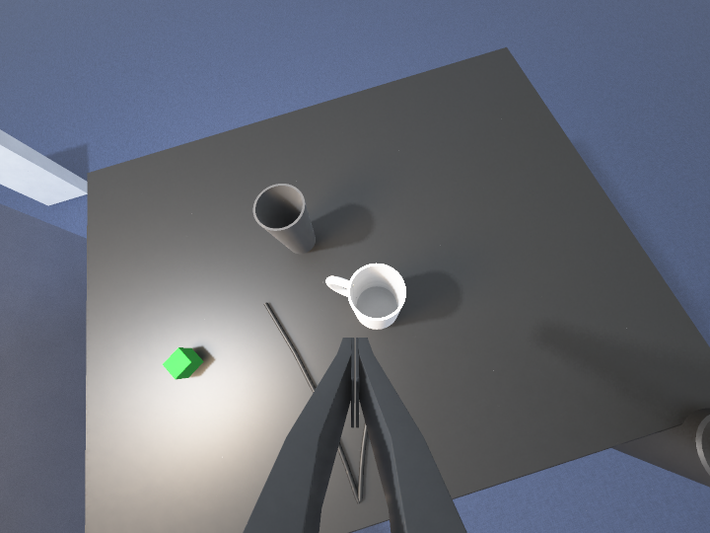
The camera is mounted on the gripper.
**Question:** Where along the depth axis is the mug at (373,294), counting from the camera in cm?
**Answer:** 41.6

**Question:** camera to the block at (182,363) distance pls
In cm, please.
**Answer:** 38.2

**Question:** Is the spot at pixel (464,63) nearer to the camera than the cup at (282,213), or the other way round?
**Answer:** cup at (282,213)

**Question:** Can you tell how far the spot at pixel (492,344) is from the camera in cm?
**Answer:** 38.6

